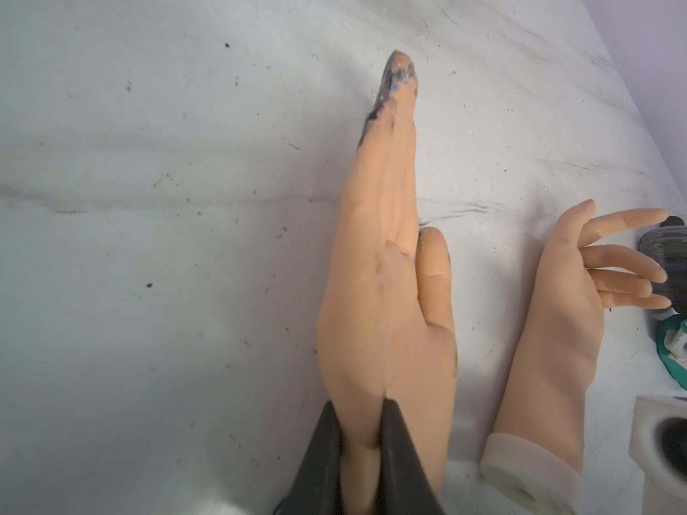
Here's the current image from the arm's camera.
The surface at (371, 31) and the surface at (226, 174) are 4.9 inches apart.
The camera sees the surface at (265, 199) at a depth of 5.0 inches.
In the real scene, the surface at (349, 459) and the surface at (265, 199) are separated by 3.8 inches, point to point.
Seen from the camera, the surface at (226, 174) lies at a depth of 4.8 inches.
